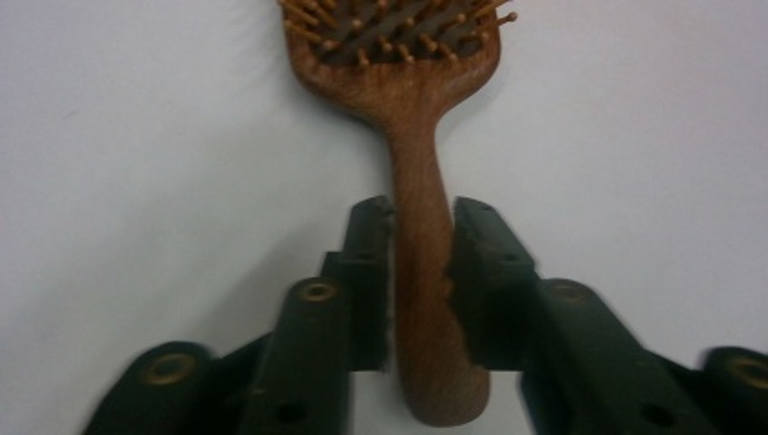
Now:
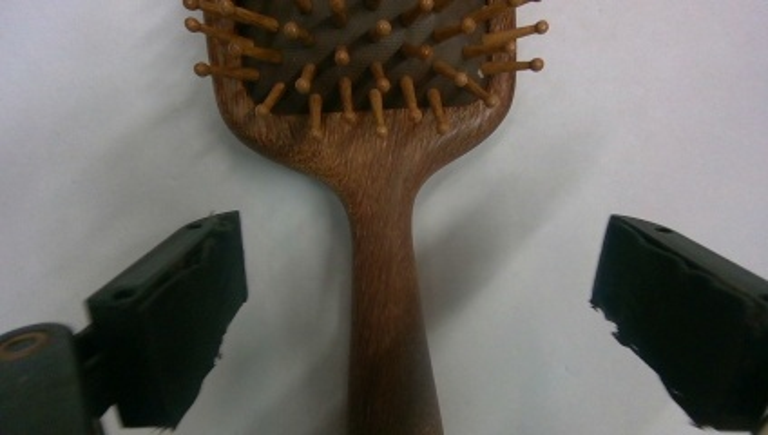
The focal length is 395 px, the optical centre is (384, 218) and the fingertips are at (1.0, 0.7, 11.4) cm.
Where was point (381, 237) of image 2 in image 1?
[413, 148]
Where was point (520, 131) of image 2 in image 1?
[511, 90]
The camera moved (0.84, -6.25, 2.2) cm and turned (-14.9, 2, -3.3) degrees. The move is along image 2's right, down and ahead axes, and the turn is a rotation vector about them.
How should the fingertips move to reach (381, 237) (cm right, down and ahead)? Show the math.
Match in image 1: (413, 148)
Lens distortion: small
Corrected for the turn = (413, 148) rotated by (14.9, -2, 3.3) degrees = (408, 36)
Disparity in y = 36 - 237 = -201 px
Pixels from centre = 36 - 218 = -182 px
Depth = (focal length × move down - pixels from centre × move ahead) / disparity = (395 × (-6.25) - (-182) × 2.2) / (-201) = (-2468.75 - (-400.4)) / (-201) = -2068.35 / (-201) = 10.3 cm
Right of the camera = (x - centre x) × depth / focal length = (381 - 384) × 10.3 / 395 = -0.1 cm
Down from the camera = (y - centre y) × depth / focal length = (237 - 218) × 10.3 / 395 = 0.5 cm
Offset = (right, down, depth) - fingertips = (-0.1, 0.5, 10.3) - (1.0, 0.7, 11.4) = (-1.1, -0.2, -1.1) cm
Would closing now pinch that exact spot? yes
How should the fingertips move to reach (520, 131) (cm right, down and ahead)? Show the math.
Match in image 1: (511, 90)
Lens distortion: small
Corrected for the turn = (511, 90) rotated by (14.9, -2, 3.3) degrees = (522, -26)
Disparity in y = -26 - 131 = -157 px
Pixels from centre = -26 - 218 = -244 px
Depth = (focal length × move down - pixels from centre × move ahead) / disparity = (395 × (-6.25) - (-244) × 2.2) / (-157) = (-2468.75 - (-536.8)) / (-157) = -1931.95 / (-157) = 12.3 cm
Right of the camera = (x - centre x) × depth / focal length = (520 - 384) × 12.3 / 395 = 4.2 cm
Down from the camera = (y - centre y) × depth / focal length = (131 - 218) × 12.3 / 395 = -2.7 cm
Offset = (right, down, depth) - fingertips = (4.2, -2.7, 12.3) - (1.0, 0.7, 11.4) = (3.2, -3.4, 0.9) cm
Would closing now pinch that exact spot? no
